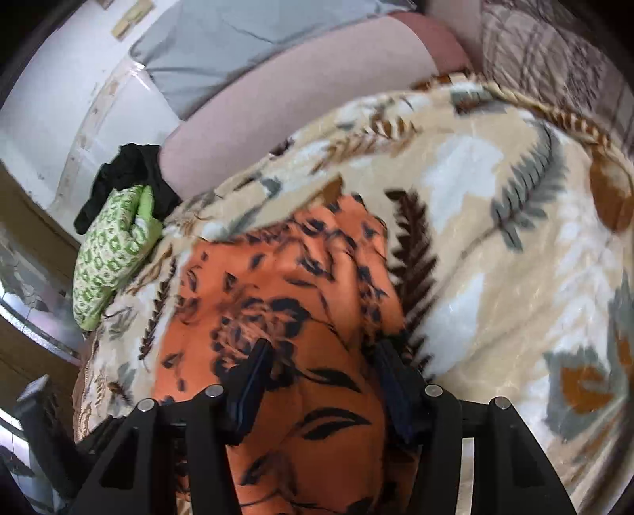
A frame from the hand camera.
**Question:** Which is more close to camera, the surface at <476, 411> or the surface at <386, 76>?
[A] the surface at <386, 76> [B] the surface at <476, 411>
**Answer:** B

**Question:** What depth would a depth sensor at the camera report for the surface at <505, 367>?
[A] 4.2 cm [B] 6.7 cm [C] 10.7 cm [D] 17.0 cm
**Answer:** C

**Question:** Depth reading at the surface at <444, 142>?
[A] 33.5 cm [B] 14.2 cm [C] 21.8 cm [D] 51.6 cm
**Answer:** C

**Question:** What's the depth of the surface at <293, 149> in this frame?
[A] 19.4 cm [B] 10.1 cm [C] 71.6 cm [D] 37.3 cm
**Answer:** D

